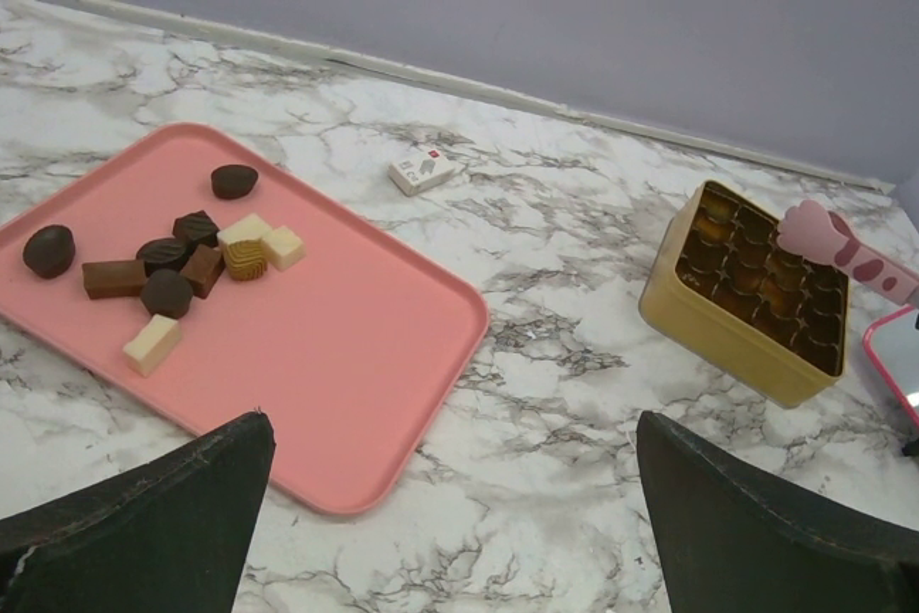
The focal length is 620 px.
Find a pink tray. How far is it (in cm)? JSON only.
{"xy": [332, 344], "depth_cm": 44.5}
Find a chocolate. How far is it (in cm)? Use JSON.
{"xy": [48, 254], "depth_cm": 39.1}
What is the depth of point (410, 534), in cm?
39.5
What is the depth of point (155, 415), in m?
0.381
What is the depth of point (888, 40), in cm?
71.6
